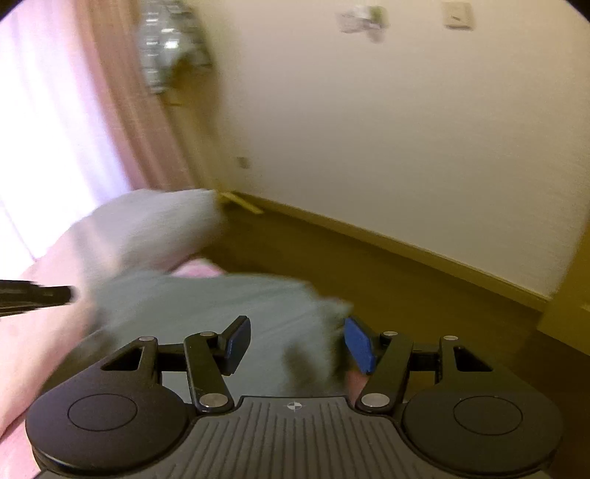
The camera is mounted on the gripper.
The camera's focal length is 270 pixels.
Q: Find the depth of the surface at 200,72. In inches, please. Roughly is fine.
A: 59 inches.
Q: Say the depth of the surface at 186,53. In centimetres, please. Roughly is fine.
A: 122 centimetres.
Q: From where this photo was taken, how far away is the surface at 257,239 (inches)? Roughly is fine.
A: 70 inches.
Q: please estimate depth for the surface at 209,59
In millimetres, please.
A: 1403 millimetres.
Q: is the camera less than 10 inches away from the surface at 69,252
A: No.
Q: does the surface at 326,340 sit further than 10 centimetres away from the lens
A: Yes.
